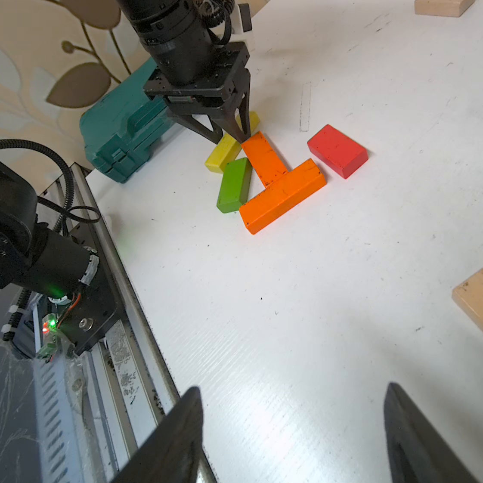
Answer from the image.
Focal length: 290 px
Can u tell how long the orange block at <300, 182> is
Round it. 3 inches.
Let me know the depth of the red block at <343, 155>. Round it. 11 inches.
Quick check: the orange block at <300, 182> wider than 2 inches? No.
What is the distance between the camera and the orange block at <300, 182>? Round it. 11 inches.
